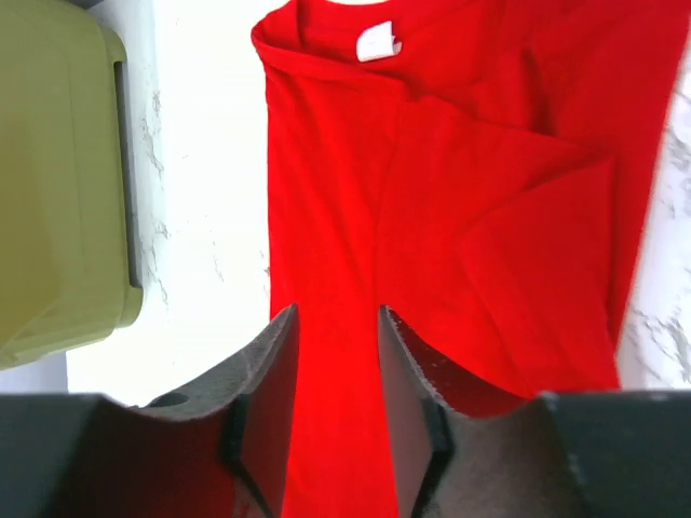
<question>Is the width of the small white neck label shorter than 1 centimetre?</question>
<answer>No</answer>
<question>i want the red cloth @ (459,180) where the small white neck label @ (378,43) is. how far left/right, up/down and forward/back in camera terms?</question>
<answer>4.1 centimetres left / 8.7 centimetres up / 2.4 centimetres forward</answer>
